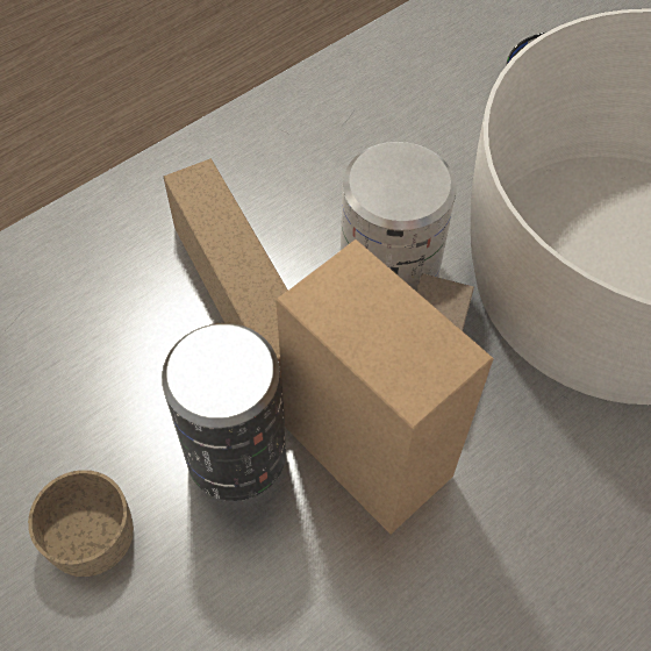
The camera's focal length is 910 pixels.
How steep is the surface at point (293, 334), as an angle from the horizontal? 90 degrees
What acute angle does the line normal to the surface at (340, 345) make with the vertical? 0 degrees
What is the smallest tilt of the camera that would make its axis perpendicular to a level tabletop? 31 degrees
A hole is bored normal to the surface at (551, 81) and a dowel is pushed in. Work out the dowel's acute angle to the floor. 3 degrees
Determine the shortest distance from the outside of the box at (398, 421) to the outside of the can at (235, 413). 0.005 meters
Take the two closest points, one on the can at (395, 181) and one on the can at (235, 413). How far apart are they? 0.111 meters
